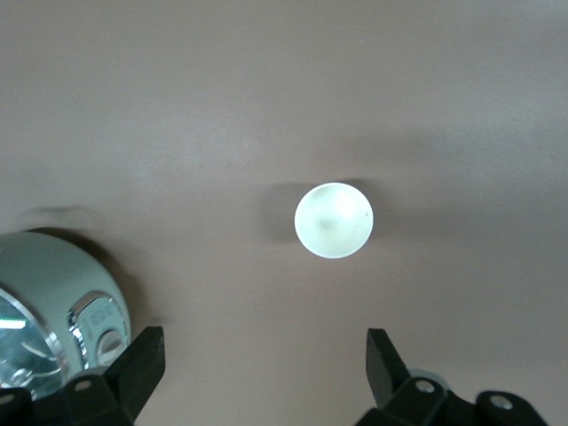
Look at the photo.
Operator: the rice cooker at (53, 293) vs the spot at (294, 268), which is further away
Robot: spot at (294, 268)
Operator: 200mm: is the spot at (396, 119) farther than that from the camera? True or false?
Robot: true
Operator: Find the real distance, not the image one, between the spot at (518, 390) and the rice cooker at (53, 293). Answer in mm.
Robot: 577
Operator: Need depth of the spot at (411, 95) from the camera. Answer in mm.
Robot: 392
